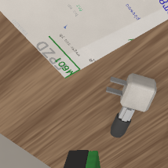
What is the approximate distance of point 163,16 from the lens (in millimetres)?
388

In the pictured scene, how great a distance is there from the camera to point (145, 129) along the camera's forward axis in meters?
0.470

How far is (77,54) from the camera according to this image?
0.423 metres

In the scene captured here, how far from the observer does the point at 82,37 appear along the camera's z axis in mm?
412
